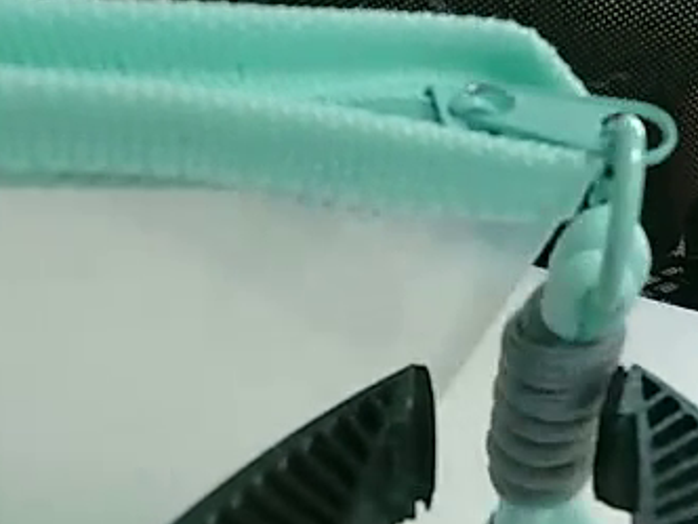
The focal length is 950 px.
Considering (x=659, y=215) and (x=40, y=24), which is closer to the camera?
(x=40, y=24)

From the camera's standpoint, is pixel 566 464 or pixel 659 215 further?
pixel 659 215

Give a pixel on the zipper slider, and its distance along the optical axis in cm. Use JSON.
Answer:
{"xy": [484, 104], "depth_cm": 12.1}

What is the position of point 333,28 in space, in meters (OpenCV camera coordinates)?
(-0.002, -0.030, 0.123)

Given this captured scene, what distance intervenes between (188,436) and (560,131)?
0.806ft

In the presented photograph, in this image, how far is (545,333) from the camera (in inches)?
5.28

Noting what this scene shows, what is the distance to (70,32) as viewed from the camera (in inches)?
4.29

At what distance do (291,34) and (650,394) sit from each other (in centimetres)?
6.9

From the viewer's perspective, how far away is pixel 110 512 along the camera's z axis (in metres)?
0.308

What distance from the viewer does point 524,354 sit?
0.443 ft

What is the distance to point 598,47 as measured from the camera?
0.547 metres

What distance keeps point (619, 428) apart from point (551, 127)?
4.1 cm

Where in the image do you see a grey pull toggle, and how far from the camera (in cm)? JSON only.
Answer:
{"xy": [551, 392], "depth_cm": 13.6}

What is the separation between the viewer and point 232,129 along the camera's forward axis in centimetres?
10.9

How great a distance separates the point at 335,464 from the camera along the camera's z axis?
0.114m

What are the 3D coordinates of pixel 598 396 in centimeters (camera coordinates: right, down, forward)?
(3.6, 2.0, 13.6)

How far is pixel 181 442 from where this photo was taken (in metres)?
0.334
